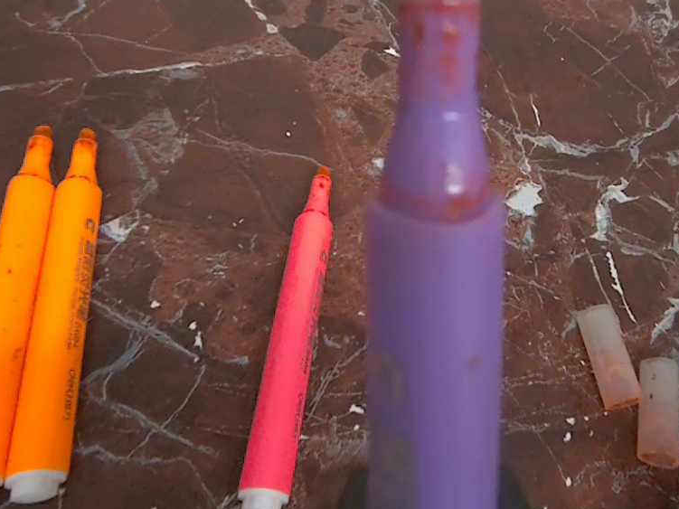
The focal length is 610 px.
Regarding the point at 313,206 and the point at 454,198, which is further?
the point at 313,206

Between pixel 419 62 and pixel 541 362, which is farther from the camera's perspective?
pixel 541 362

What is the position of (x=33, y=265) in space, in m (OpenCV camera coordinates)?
(-0.099, 0.001, 0.224)

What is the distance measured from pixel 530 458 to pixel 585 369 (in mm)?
43

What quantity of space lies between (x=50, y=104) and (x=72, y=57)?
0.084 ft

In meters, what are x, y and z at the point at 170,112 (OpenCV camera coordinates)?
(-0.071, -0.059, 0.273)

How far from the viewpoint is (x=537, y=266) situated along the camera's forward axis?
263 mm

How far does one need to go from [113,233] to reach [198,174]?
0.125 ft

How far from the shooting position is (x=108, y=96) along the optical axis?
273mm

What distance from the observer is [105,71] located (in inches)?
10.96

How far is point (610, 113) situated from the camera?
0.309 meters

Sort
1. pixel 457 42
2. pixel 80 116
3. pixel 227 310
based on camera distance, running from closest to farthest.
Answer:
1. pixel 457 42
2. pixel 227 310
3. pixel 80 116

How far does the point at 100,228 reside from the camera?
9.70 inches

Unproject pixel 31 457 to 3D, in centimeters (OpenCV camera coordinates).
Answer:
(-8.5, 5.1, 19.9)

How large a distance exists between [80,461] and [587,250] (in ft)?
0.681

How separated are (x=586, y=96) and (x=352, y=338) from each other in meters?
0.185

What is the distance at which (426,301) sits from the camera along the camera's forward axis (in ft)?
0.184

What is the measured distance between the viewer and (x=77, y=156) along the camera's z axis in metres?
0.246

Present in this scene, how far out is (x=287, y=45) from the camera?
0.980ft

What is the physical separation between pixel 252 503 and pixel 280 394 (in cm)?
3.0

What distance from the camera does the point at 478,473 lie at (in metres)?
0.063

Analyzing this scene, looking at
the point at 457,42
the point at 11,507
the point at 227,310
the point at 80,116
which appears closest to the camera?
the point at 457,42

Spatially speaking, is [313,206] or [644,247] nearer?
[313,206]
